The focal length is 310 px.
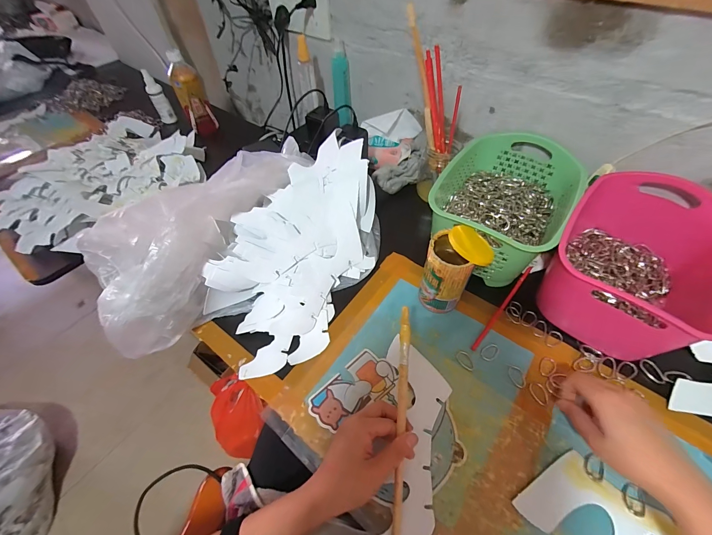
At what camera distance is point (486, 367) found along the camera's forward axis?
1.391 ft

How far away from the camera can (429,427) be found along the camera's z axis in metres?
0.381

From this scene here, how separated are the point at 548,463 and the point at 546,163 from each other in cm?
47.7

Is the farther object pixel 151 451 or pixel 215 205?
pixel 151 451

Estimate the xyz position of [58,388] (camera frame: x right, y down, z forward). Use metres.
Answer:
(-1.146, 0.467, 1.176)

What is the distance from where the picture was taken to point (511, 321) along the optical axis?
0.463 meters

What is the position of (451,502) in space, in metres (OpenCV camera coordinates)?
(0.106, 0.260, 0.339)

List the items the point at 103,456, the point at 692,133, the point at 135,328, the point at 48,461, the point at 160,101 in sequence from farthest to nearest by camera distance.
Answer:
the point at 103,456 → the point at 48,461 → the point at 160,101 → the point at 692,133 → the point at 135,328

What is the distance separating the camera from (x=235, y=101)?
1.018 metres

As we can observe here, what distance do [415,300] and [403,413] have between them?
0.622 feet

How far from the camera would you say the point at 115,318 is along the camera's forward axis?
35.6 centimetres

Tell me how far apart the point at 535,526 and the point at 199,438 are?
1.216 m

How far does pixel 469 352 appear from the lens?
437mm

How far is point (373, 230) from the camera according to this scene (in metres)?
0.552

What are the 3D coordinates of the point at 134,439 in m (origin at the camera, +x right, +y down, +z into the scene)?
(-0.799, 0.618, 1.100)

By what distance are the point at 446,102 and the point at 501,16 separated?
0.151 m

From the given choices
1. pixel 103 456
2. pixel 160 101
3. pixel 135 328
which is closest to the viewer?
pixel 135 328

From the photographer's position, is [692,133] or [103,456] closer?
[692,133]

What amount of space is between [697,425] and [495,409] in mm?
246

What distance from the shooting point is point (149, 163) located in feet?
2.038

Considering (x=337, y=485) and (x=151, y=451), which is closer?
(x=337, y=485)

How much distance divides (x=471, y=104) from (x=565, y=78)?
14.8 centimetres

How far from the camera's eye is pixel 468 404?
0.399 metres
